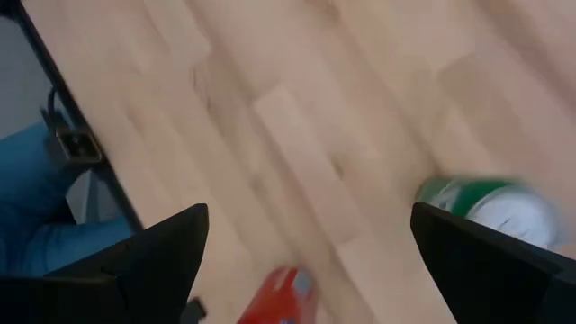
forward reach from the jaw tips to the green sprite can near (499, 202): 6.5cm
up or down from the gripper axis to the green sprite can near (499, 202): down
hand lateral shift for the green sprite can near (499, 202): right by 12.3cm
